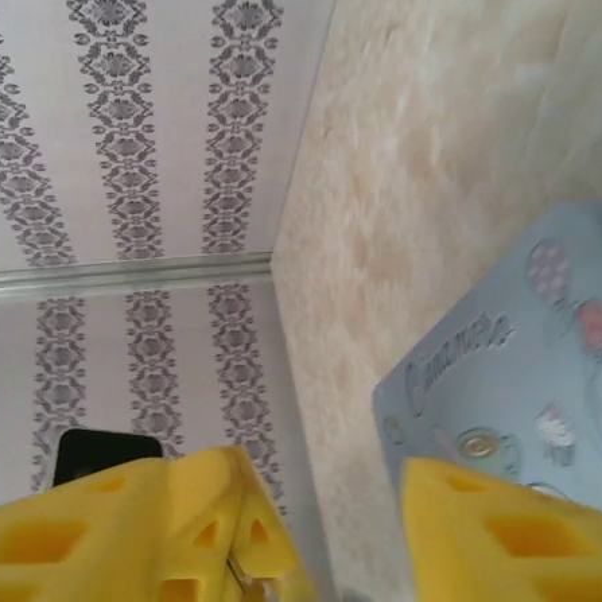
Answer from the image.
How far off is the key at pixel (245, 578) from the fingertips in each gripper direction? -> Left 0.4 inches, down 1.5 inches, forward 0.4 inches.
